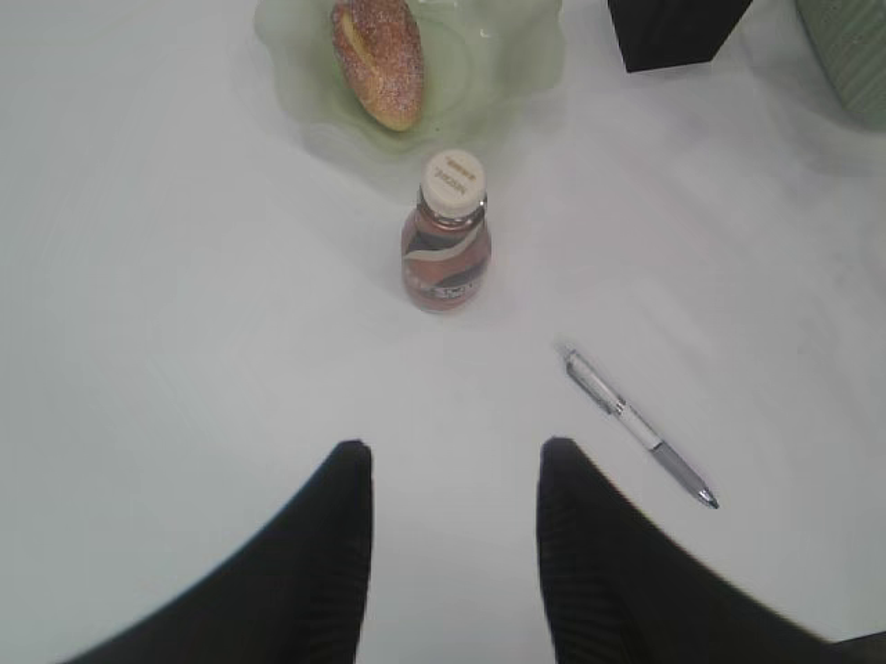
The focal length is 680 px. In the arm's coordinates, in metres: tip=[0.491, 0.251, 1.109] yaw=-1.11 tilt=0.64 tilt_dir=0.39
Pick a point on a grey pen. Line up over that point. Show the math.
Grey pen: at (579, 370)
Going straight down, the gripper lands at: (421, 494)
Offset right in the image ≈ 0.108 m
Offset up in the image ≈ 0.085 m
Image right, in the arm's axes = (cos(yaw), sin(yaw)) = (cos(-1.11), sin(-1.11)) = (0.445, -0.896)
Image up, in the arm's axes = (-sin(yaw), cos(yaw)) = (0.896, 0.445)
Move = offset right × image right + offset up × image up = 0.108 × (0.445, -0.896) + 0.085 × (0.896, 0.445) = (0.124, -0.059) m
New position = tip + move = (0.491, 0.251) + (0.124, -0.059) = (0.615, 0.192) m
Length of the move = √(0.124² + (-0.059)²) = 0.137 m
Lined up before the move (within 0.02 m)? 0.137 ≥ 0.02, so no
